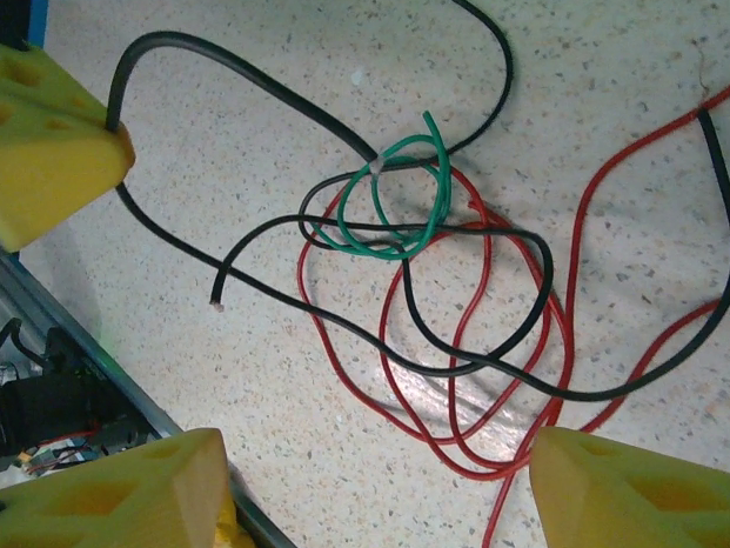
need distance the point at (654, 379) to the point at (194, 19)
[cm]
37.1 cm
need distance the point at (615, 336) to the point at (66, 44)
[cm]
56.6 cm
need distance the point at (653, 69) to the point at (79, 293)
[cm]
50.6 cm
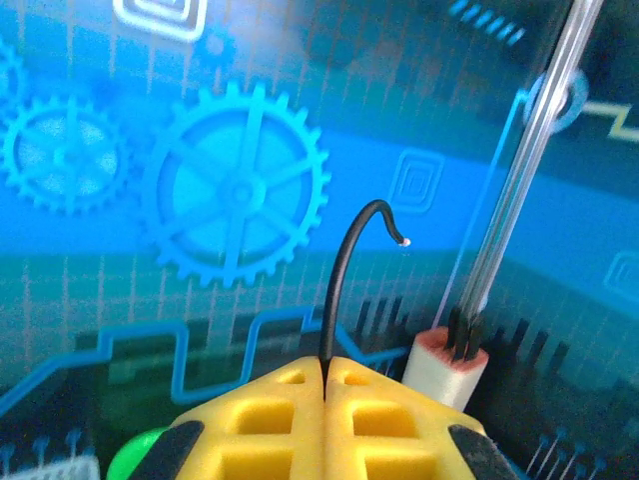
need distance the point at (3, 317) to the point at (634, 240)
[cm]
94.7 cm
need distance the point at (132, 368) to the point at (131, 285)
[cm]
13.3 cm
need distance the point at (91, 298) to the point at (491, 268)
[cm]
78.9 cm
